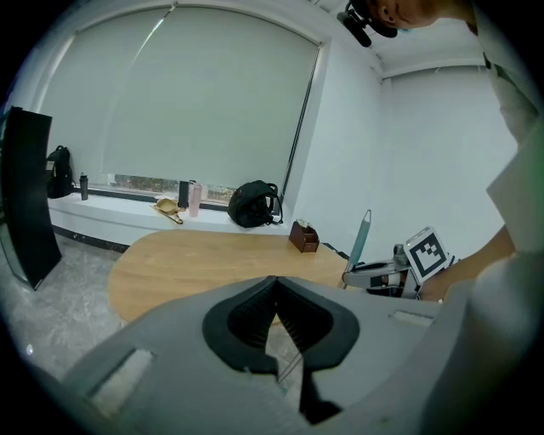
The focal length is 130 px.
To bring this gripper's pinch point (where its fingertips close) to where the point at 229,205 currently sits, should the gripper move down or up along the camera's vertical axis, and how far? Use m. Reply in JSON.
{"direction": "up", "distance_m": 0.138}

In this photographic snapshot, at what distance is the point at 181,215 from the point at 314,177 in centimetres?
111.4

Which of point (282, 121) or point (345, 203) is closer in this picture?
point (282, 121)

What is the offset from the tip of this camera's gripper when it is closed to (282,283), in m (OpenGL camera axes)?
(-0.001, 0.000, 0.015)

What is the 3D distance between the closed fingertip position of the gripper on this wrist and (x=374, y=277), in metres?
0.193

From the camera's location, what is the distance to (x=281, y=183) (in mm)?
1226

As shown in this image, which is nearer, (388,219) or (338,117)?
(338,117)

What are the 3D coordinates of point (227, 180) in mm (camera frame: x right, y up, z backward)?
(-392, 301, -1033)

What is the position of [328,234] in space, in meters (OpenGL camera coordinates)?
(0.600, -0.199, -1.338)

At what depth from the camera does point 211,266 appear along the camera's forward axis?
0.399 meters

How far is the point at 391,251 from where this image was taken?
1.099 m

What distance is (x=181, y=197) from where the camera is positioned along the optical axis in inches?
37.38

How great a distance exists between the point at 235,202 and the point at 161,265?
25.02 inches

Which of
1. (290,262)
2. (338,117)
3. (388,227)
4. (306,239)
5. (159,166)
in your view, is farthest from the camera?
(388,227)

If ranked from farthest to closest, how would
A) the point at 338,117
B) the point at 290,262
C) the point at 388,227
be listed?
the point at 388,227 > the point at 338,117 > the point at 290,262

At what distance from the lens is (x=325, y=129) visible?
0.943 m

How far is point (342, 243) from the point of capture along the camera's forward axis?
1491 millimetres

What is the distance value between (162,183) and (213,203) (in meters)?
0.544

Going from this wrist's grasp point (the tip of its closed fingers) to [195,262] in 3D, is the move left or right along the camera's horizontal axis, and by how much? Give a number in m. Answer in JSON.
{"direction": "left", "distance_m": 0.276}

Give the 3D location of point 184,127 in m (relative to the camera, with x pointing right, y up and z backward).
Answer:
(-0.685, 0.689, -0.759)

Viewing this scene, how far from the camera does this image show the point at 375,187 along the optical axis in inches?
51.91

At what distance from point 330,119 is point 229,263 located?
1313 millimetres

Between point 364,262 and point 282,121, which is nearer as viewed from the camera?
point 282,121

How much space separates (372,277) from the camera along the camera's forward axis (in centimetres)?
18.3

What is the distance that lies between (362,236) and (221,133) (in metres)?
1.130

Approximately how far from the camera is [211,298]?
0.068 meters

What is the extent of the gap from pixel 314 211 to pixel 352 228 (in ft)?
2.322
